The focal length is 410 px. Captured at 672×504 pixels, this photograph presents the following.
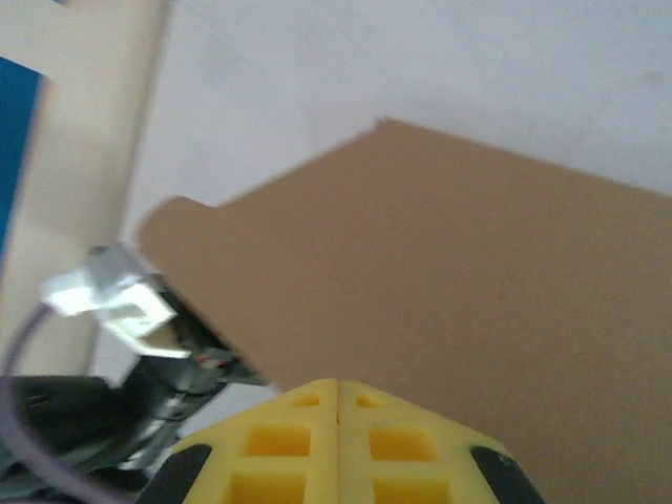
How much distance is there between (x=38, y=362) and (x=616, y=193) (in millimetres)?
788

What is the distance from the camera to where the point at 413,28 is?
15.10 inches

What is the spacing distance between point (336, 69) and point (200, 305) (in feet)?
1.112

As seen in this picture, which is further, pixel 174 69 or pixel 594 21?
pixel 174 69

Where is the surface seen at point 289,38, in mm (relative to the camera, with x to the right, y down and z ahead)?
(-53, -253, 486)

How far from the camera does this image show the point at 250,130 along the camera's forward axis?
0.503 meters

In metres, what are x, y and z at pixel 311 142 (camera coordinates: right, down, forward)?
(-0.024, -0.117, 0.440)

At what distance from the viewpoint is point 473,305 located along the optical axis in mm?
181

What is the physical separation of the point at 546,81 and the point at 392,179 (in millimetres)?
151

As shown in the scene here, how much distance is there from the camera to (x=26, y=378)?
0.232 m

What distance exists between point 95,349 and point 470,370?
67.5 cm

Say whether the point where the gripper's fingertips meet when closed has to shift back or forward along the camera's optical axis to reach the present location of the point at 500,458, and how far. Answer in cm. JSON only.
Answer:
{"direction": "back", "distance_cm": 3.3}

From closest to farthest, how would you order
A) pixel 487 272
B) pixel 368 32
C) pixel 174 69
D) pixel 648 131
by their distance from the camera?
pixel 487 272, pixel 648 131, pixel 368 32, pixel 174 69

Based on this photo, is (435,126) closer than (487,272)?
No

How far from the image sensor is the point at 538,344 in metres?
0.165

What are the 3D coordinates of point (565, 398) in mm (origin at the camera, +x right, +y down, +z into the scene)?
(84, 53, 148)

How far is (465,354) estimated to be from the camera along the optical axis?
16.2cm

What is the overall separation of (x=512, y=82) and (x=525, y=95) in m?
0.016

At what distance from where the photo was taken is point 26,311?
24.76 inches

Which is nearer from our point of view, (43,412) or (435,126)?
(43,412)

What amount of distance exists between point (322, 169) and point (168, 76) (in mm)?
495

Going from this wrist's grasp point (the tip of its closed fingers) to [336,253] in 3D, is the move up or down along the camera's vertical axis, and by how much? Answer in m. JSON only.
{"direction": "up", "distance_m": 0.033}

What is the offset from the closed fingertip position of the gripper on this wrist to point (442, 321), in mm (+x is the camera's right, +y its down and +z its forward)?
(45, -4, 80)

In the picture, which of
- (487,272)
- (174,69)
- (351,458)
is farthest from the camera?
(174,69)

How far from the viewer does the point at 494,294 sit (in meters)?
0.186

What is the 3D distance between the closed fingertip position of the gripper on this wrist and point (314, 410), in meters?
0.020

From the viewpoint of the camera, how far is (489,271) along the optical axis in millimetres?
197
